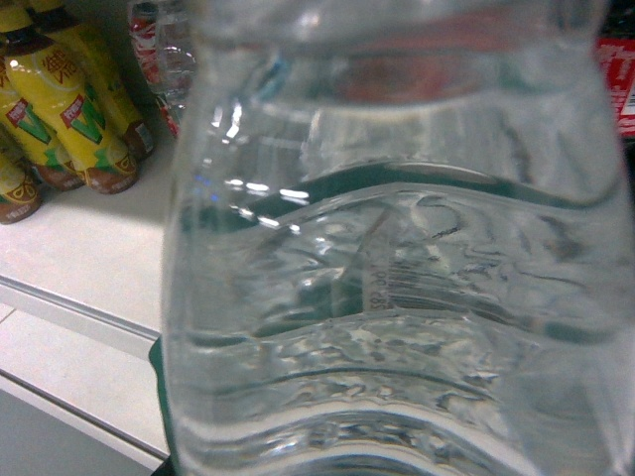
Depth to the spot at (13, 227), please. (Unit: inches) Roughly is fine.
19 inches
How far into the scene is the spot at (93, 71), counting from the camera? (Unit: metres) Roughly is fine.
0.44 metres
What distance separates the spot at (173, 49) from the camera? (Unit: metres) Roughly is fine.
0.28 metres
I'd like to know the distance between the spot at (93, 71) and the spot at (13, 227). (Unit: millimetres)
211 millimetres
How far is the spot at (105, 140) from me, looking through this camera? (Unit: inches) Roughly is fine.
18 inches
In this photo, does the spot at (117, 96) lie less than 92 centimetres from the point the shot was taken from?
yes
